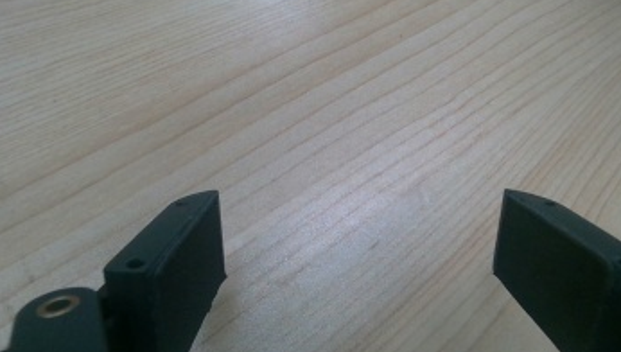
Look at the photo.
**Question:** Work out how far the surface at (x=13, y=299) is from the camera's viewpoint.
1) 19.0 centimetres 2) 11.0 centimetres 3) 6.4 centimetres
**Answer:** 2)

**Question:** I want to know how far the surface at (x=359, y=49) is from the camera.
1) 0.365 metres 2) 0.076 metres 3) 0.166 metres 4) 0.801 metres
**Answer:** 3)

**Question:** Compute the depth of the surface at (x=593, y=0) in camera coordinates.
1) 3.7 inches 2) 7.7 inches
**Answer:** 2)

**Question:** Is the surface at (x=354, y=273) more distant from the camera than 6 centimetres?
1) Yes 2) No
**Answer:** 1)

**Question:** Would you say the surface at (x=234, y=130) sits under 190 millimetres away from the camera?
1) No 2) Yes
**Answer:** 2)

